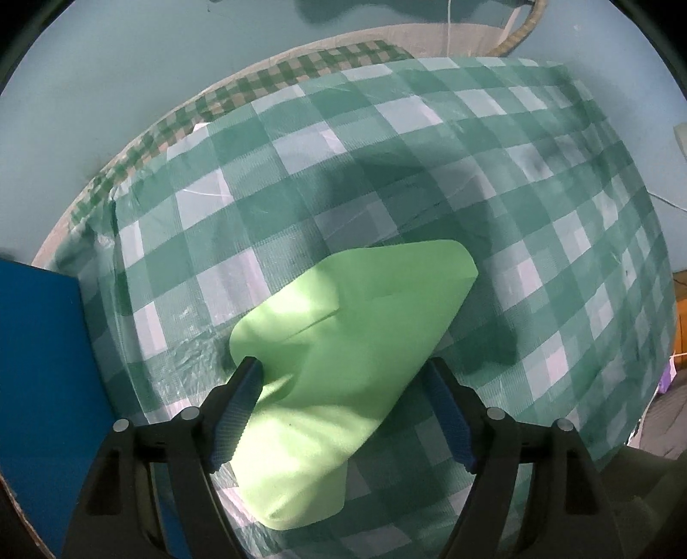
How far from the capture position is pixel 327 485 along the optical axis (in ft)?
0.325

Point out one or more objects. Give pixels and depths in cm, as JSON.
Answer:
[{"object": "green checked table cover", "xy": [387, 172], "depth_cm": 13.4}, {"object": "light green cloth", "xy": [339, 344], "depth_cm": 11.2}]

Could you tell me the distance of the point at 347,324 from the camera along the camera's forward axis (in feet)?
0.376

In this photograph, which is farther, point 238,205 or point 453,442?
point 238,205

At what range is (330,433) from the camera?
10.1 centimetres

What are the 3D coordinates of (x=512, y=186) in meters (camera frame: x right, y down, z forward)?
(0.108, -0.065, 0.132)

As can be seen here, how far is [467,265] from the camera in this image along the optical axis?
0.394 ft

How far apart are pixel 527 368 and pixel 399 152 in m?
0.145

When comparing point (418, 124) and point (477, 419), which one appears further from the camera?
point (418, 124)

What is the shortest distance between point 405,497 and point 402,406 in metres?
0.059

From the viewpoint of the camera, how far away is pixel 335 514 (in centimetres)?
10.8

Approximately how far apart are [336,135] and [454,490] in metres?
0.221

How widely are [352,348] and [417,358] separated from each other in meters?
0.029

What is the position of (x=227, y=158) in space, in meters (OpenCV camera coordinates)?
(-0.070, -0.080, 0.136)

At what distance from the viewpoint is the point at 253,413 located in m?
0.110

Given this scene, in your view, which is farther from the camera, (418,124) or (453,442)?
(418,124)

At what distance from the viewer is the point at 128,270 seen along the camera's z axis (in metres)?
0.128

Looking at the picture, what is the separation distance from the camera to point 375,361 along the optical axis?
4.18 inches
